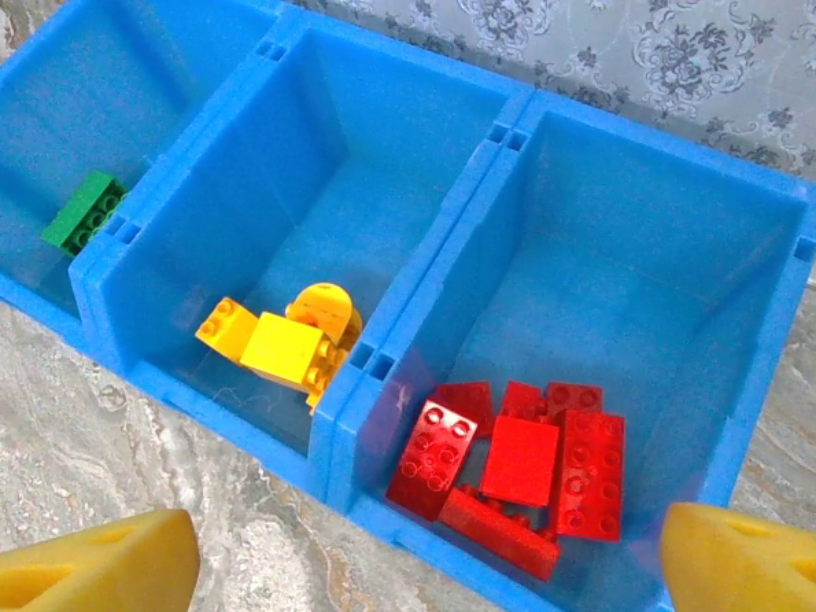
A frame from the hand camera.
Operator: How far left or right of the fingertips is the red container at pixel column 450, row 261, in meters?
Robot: Measured sideways from the fingers, the position of the red container at pixel column 450, row 261 is 0.012 meters to the right.
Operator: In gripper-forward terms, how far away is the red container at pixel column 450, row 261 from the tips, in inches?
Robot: In the pointing direction, the distance still to close between the jaws and the red container at pixel column 450, row 261 is 6.8 inches.
